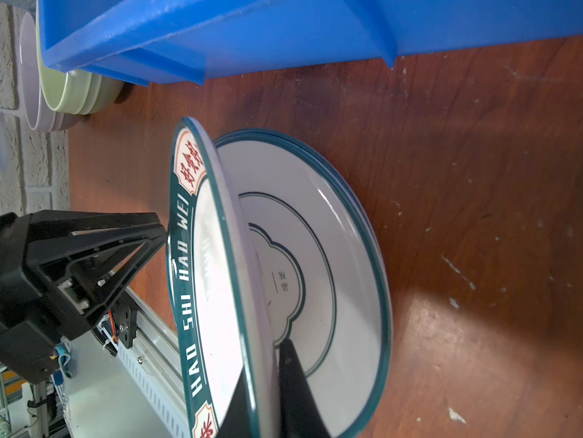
* **the tilted teal-rimmed plate located at (215, 303) camera depth (inches):** 7
* **the spot at (398, 348) depth estimate (inches):** 6
* **camera depth of the spot at (404, 230) (inches):** 6
* **3D distance between the spot at (316, 26) and the tilted teal-rimmed plate located at (215, 303) (inches):** 7
* **less depth (the spot at (61, 81) vs the spot at (71, 280)):** spot at (71, 280)
* **distance from camera to the spot at (196, 361) (inches):** 7
* **the spot at (402, 215) depth (from camera) (inches):** 6
* **depth to the spot at (316, 26) (inches):** 4
